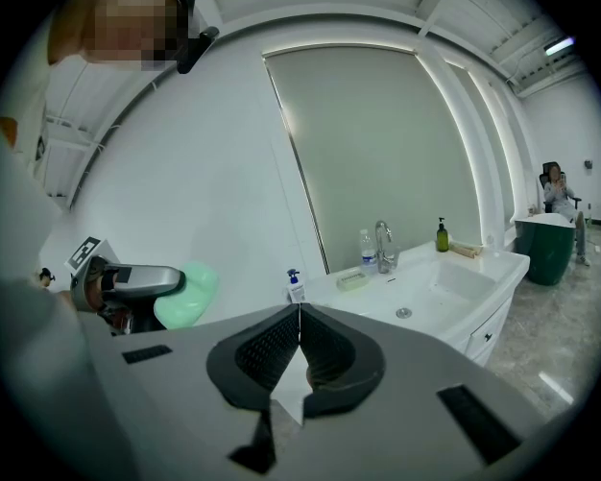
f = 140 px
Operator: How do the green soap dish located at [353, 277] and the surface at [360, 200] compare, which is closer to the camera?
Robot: the green soap dish located at [353, 277]
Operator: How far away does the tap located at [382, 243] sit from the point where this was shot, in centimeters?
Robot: ~61.0 centimeters
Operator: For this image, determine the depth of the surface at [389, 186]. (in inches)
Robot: ~32.3 inches
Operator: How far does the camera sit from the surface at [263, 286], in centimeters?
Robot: ~74.5 centimeters
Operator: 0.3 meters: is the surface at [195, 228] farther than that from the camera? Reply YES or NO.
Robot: YES
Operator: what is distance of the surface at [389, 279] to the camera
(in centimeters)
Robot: ~58.7 centimeters
